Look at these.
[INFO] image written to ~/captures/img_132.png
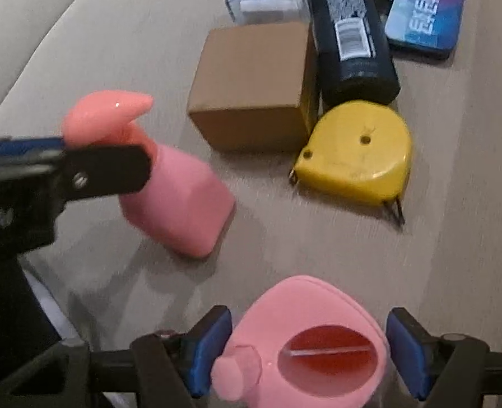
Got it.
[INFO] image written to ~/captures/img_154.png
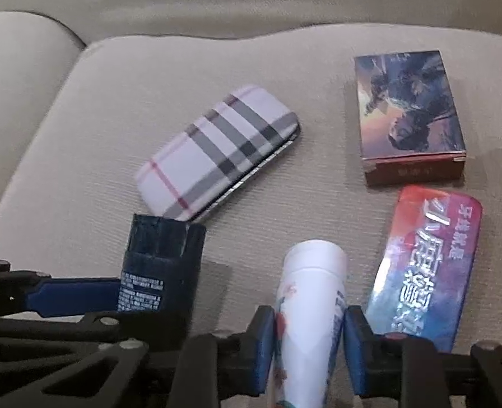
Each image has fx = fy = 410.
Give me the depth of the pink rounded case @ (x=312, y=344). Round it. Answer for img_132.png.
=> 5 in
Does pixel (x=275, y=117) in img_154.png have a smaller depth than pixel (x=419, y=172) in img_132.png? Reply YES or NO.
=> NO
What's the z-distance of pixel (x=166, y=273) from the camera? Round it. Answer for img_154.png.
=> 7 in
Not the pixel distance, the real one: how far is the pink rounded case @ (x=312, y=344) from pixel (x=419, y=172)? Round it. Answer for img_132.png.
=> 4 in
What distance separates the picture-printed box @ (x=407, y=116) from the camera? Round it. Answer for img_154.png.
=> 8 in
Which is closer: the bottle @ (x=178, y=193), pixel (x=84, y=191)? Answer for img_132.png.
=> pixel (x=84, y=191)
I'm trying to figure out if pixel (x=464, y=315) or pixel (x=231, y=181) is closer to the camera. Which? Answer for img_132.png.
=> pixel (x=464, y=315)
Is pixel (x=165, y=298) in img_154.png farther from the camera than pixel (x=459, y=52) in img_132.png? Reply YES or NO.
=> NO
